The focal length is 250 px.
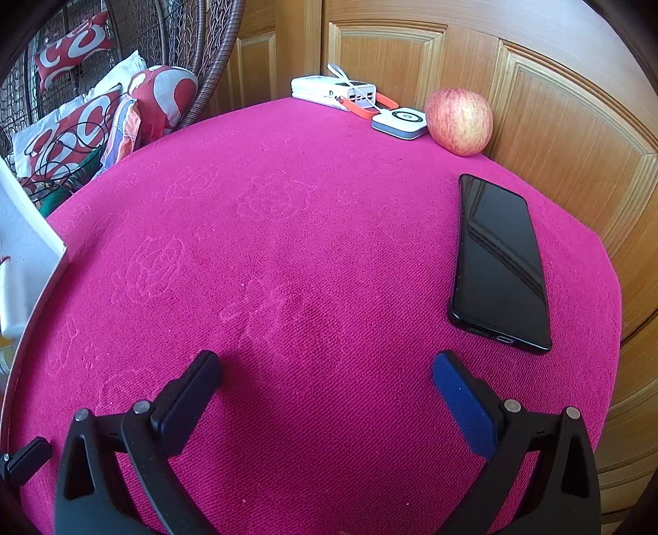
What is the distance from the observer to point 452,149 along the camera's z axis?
235 mm

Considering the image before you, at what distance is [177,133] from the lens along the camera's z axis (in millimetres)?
299

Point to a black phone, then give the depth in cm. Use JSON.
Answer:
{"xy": [499, 264], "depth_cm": 13.5}

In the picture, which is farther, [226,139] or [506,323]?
[226,139]

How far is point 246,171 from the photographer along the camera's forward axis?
0.22 meters

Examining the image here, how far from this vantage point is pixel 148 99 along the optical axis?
0.796 feet

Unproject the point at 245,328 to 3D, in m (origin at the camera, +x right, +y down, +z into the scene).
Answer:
(-0.042, 0.026, 0.126)

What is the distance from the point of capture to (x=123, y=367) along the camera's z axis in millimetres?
105

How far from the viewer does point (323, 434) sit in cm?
9.5

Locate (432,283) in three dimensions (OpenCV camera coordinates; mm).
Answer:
(63, 3, 141)

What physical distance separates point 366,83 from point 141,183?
355 millimetres

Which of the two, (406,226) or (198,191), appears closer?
(406,226)

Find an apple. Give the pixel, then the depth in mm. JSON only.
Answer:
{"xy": [458, 121], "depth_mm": 202}

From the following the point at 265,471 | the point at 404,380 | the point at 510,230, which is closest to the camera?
the point at 265,471

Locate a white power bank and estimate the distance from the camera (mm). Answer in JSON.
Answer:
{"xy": [334, 93], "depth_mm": 316}

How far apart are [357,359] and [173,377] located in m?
0.10

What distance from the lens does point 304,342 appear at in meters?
0.12

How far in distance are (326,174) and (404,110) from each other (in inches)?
7.79

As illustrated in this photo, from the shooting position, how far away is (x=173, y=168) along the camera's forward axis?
0.23 m

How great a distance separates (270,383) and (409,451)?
0.07 metres

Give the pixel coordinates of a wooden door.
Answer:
(556,123)

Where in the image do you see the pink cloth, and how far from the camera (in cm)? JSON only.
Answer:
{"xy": [287, 247], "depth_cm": 15.8}
